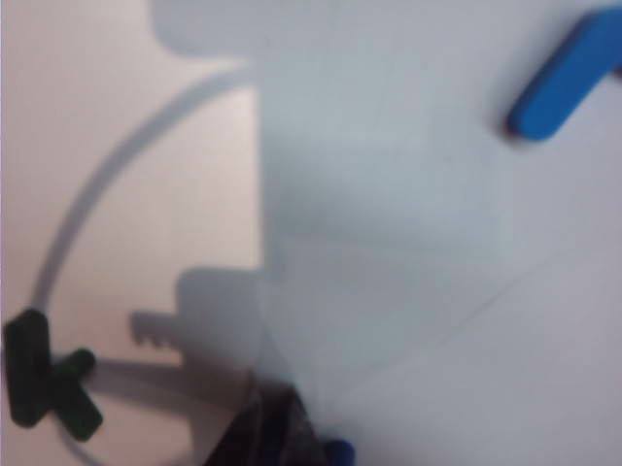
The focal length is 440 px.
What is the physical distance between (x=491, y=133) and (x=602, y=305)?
0.04m

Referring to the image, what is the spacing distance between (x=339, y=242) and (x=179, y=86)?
0.04m

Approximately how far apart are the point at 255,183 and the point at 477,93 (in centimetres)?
4.2

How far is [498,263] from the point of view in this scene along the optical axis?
0.08 metres

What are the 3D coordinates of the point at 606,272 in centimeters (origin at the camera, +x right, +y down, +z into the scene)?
(5.4, 0.8, 8.2)

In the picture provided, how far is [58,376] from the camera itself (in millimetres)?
104

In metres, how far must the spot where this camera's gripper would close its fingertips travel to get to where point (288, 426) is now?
0.01

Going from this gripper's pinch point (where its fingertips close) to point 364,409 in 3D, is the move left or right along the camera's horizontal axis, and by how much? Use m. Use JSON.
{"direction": "right", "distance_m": 0.020}

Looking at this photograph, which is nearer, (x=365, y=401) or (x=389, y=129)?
(x=389, y=129)

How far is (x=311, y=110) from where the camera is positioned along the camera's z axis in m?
0.08

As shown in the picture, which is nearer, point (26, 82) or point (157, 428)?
point (26, 82)

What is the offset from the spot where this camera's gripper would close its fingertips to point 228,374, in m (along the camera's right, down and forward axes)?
(-0.011, -0.005, 0.006)

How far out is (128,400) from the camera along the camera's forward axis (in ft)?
0.35

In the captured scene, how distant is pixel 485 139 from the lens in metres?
0.08

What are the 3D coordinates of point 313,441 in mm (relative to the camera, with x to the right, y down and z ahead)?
(-1, 38, 81)

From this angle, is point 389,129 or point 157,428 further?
point 157,428

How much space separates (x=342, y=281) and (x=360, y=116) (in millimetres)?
33

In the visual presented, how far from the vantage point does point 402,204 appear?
0.08 m

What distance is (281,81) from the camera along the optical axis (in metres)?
0.08

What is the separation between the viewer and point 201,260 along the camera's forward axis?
92 mm

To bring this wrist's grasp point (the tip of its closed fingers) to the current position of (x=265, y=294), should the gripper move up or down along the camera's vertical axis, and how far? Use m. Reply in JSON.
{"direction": "up", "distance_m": 0.024}

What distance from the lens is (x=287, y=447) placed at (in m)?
0.08

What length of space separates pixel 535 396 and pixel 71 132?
108mm

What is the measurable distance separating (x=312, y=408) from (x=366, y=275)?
1.38 inches

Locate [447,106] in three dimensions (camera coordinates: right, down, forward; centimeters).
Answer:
(2.2, -2.1, 7.6)
